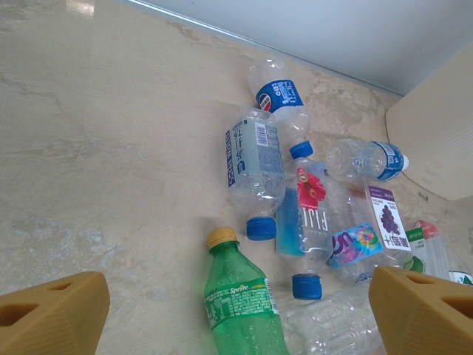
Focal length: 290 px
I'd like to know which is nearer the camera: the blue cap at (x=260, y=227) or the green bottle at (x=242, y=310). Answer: The green bottle.
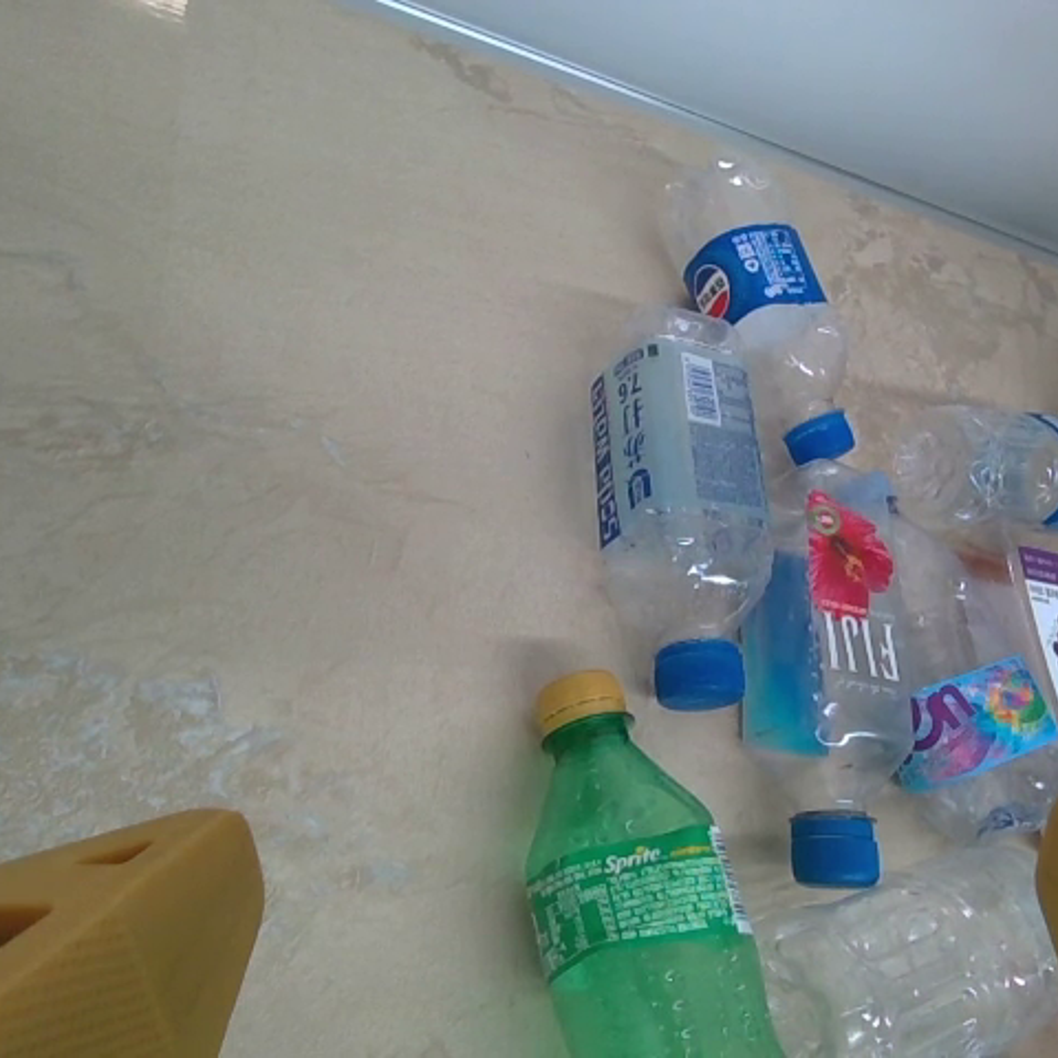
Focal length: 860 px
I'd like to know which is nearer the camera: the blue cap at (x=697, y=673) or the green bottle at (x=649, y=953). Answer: The green bottle.
